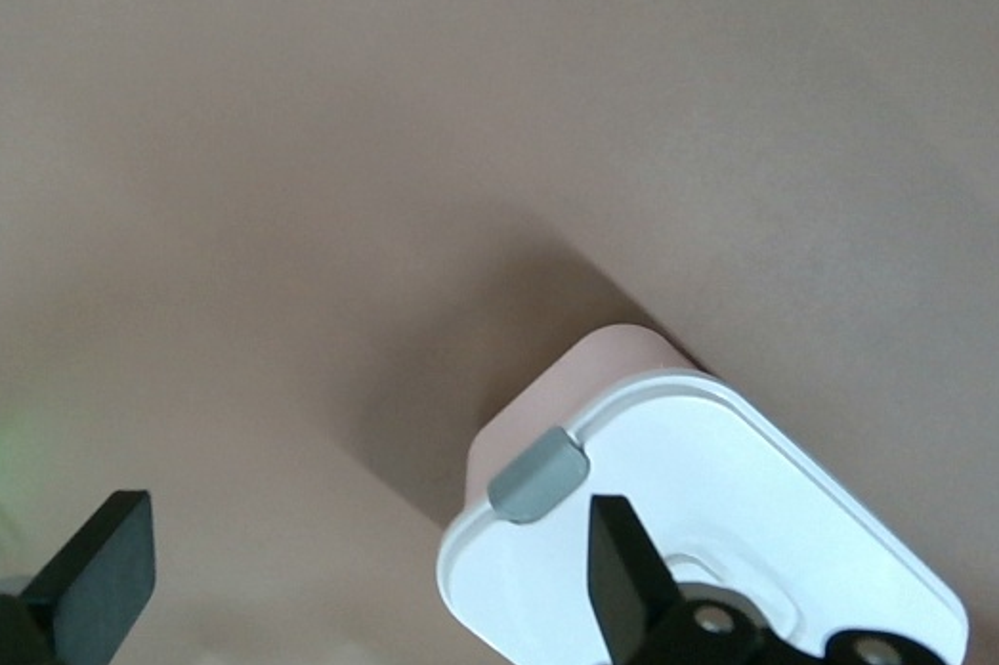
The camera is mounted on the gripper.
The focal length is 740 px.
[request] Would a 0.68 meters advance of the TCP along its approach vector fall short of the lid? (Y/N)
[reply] N.
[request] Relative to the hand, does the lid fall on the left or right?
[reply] Right.
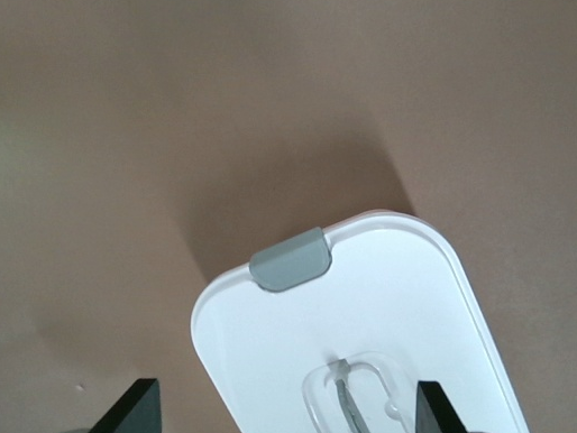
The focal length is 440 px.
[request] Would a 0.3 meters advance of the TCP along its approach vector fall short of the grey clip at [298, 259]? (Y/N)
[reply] N.
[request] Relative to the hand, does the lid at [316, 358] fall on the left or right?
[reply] Right.
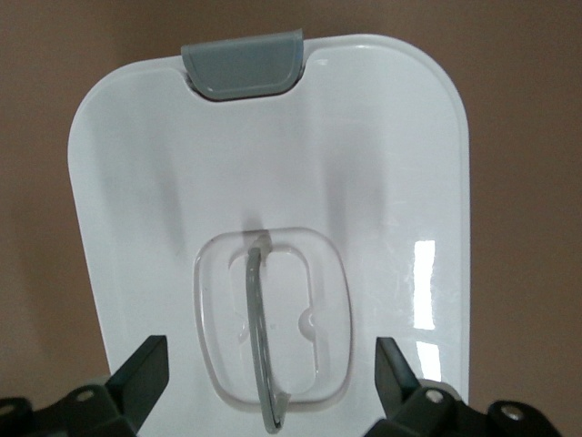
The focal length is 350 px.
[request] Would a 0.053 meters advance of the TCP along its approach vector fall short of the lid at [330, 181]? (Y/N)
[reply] N.
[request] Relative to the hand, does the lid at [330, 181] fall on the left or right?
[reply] Right.
